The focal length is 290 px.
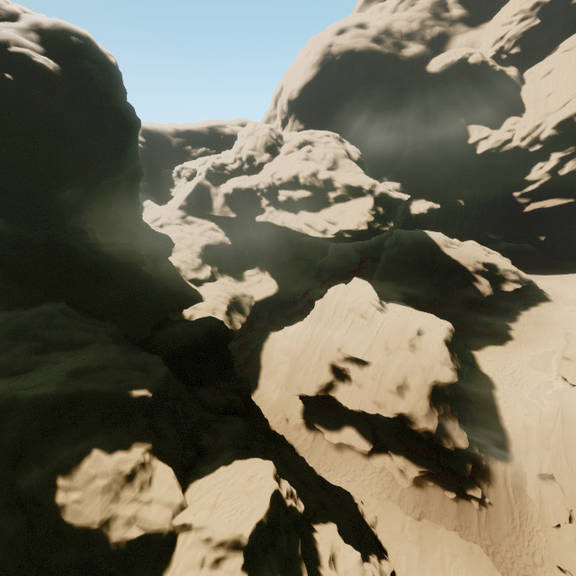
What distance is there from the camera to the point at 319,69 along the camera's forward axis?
7819cm

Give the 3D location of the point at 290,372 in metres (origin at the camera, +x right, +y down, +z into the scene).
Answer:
(0.22, 8.17, 27.97)

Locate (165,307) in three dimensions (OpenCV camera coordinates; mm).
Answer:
(-10477, 1650, 24562)

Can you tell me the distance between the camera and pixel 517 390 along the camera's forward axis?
2775 centimetres

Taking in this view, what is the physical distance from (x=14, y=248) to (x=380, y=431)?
29.3 meters

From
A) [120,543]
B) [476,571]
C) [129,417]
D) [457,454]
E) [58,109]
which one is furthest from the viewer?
[457,454]

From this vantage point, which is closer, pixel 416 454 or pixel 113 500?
pixel 113 500

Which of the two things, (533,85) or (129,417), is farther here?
(533,85)

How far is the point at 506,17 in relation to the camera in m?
63.8

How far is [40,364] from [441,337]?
98.4 ft

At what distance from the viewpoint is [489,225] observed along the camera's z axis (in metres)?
61.8

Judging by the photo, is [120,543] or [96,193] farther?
[96,193]

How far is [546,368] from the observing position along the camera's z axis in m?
28.5

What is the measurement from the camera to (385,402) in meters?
23.4

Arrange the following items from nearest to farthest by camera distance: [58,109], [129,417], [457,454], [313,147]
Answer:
[129,417] → [58,109] → [457,454] → [313,147]

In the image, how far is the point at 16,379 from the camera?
12992 mm

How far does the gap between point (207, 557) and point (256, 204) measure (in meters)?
45.6

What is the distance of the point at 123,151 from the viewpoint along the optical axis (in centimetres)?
2452

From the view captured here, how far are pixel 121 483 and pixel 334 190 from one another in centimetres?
4093

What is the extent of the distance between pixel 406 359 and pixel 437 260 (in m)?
23.7

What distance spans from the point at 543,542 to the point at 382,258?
37.9m

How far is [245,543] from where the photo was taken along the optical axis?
33.2 ft

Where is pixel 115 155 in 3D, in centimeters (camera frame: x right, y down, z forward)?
(-1419, -1093, 2372)
